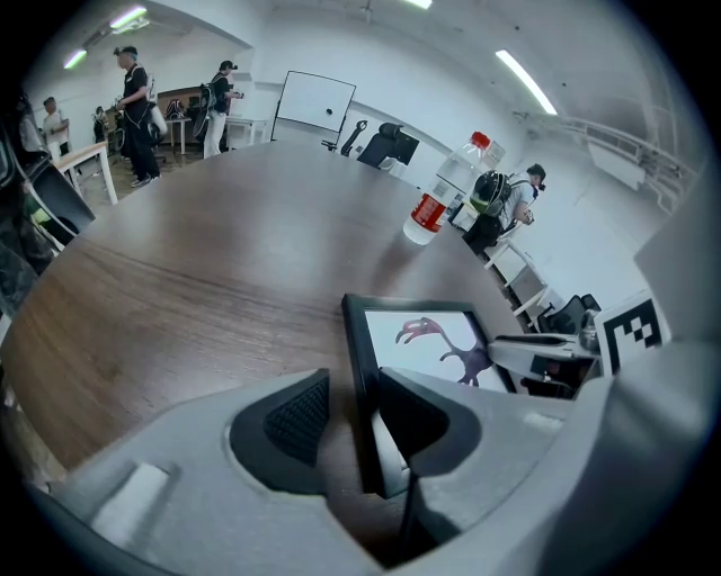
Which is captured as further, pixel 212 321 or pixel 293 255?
pixel 293 255

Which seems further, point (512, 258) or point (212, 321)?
point (512, 258)

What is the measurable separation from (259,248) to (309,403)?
15.5 cm

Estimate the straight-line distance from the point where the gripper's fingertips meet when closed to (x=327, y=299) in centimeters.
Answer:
7.0

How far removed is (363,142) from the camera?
2.578 meters

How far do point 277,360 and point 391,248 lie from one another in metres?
0.226

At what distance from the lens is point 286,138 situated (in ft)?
8.048

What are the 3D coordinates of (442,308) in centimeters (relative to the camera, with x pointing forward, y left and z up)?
(19.6, -10.7, -3.0)

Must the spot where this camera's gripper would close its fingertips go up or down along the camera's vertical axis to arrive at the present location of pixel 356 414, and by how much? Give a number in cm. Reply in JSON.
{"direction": "down", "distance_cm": 3.7}

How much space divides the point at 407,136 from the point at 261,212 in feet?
10.899

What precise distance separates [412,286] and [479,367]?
12.8 cm

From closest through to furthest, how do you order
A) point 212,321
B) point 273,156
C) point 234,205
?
point 212,321
point 234,205
point 273,156

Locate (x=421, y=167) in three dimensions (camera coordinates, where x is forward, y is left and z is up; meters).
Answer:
(2.976, -1.363, 2.442)

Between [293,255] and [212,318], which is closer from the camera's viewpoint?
[212,318]

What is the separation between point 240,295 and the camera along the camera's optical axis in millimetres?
126

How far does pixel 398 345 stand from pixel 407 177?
12.953 ft

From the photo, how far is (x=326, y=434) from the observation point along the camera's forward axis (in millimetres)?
86

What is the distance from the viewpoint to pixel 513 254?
262.2 centimetres

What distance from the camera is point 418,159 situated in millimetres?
2862

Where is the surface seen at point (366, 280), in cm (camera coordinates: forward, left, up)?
(19.3, -1.2, 0.5)

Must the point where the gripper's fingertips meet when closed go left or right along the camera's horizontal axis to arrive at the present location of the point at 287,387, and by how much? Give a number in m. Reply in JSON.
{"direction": "left", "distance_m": 0.046}

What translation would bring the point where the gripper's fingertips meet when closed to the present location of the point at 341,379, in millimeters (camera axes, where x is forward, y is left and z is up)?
(4, 18, -16)

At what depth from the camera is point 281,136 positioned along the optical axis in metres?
2.408

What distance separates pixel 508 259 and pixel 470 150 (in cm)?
383.9

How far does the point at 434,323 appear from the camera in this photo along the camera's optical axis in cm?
17.6

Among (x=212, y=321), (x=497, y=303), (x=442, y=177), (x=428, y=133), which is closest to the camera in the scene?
(x=212, y=321)

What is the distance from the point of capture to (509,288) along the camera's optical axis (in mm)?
2544
